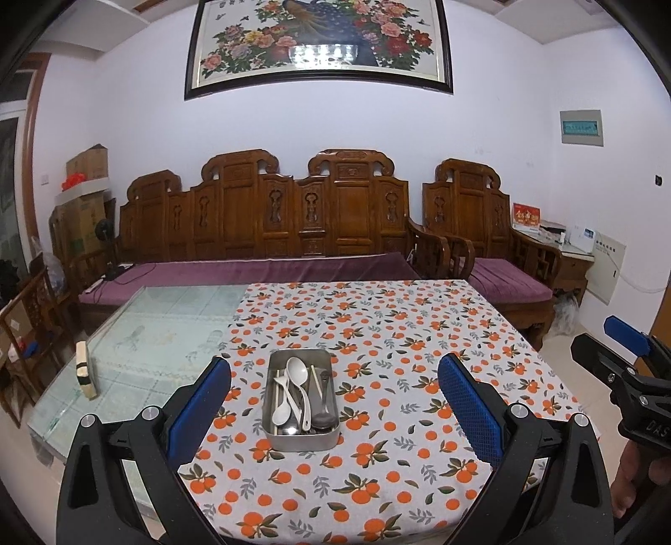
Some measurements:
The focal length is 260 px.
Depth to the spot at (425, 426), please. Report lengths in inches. ~15.4 in
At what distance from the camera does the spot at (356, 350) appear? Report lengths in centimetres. ~59.7 cm
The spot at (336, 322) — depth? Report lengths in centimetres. ~70.7 cm
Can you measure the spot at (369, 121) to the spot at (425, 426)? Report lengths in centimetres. ~159.9 cm
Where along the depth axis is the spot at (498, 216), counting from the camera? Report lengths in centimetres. ~151.0 cm
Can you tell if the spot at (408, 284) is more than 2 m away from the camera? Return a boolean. false
